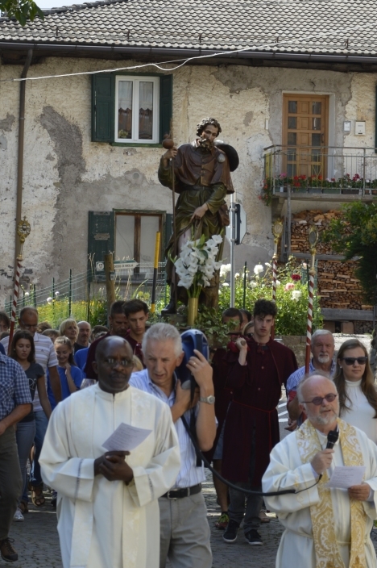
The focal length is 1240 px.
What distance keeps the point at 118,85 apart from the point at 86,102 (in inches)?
35.7

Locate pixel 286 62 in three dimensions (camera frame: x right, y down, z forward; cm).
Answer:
(238, -537, 3018)

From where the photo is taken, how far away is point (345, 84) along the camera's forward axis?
101 ft

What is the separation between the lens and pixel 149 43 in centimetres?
2928

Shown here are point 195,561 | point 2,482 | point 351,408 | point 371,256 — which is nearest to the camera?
point 195,561

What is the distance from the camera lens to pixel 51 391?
1354cm

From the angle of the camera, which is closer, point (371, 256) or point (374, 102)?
point (371, 256)

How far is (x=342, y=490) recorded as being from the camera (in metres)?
5.96

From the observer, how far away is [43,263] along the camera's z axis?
2956 centimetres

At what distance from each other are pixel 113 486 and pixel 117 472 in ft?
0.40

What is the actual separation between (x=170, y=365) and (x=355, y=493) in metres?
1.08

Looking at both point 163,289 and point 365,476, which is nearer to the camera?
point 365,476

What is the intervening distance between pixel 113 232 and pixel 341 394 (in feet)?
72.7

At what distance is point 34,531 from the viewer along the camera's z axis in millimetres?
11391

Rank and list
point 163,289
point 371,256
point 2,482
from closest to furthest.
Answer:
point 2,482, point 371,256, point 163,289

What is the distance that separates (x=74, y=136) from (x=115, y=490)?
81.5ft

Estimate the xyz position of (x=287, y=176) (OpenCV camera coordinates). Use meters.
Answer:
(2.41, -2.60, 29.99)

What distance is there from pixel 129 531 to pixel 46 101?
25.1 meters

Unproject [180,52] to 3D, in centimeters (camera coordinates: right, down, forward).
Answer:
(-20, -548, 2942)

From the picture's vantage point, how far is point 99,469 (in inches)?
208

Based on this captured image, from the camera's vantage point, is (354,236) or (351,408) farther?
(354,236)

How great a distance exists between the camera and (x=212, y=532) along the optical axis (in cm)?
1095

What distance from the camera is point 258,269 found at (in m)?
22.7
